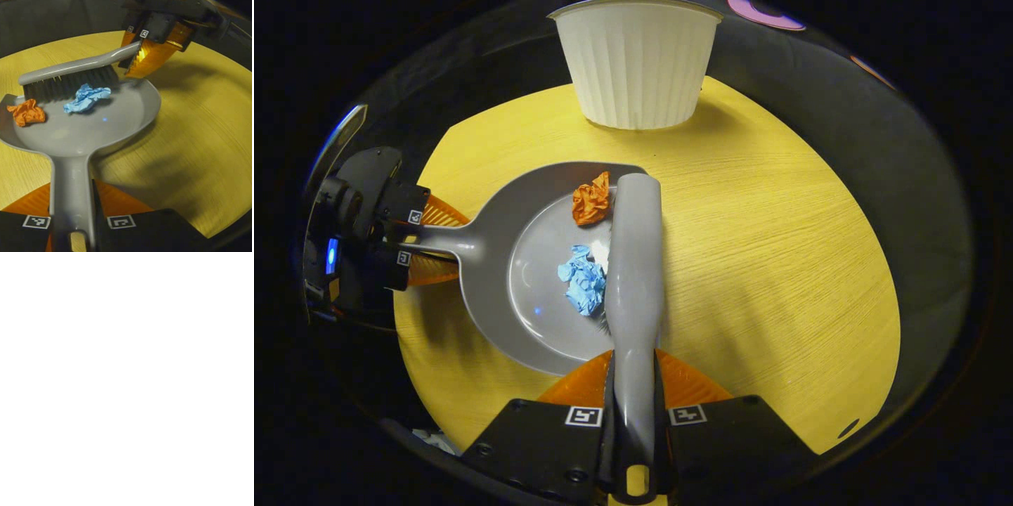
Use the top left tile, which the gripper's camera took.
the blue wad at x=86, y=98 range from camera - 199 millimetres
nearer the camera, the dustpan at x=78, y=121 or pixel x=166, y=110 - The dustpan at x=78, y=121
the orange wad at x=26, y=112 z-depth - 183 millimetres
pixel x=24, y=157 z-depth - 164 millimetres
